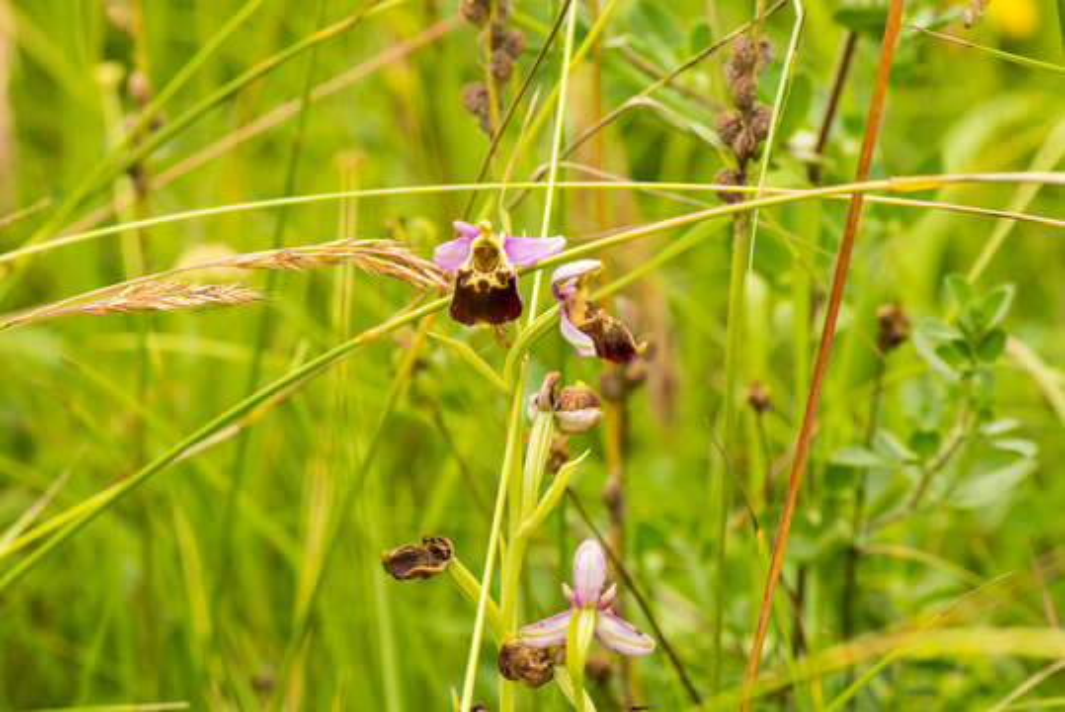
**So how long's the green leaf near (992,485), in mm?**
Approx. 22 millimeters.

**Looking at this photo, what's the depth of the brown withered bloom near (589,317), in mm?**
Approx. 294 millimeters.

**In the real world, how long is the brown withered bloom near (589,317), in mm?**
Approx. 20 millimeters.

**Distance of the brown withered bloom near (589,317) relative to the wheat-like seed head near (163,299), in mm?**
Approx. 77 millimeters.

